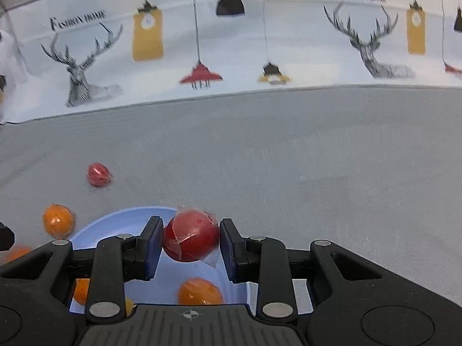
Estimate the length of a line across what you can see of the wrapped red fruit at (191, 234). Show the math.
Actual size ≈ 2.7 cm
Opposite edges: (189, 262), (193, 208)
Apparent size = √((193 − 189)² + (262 − 208)²) = 54 px
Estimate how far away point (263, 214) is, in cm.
32.0
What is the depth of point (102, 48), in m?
0.574
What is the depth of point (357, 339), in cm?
4.4
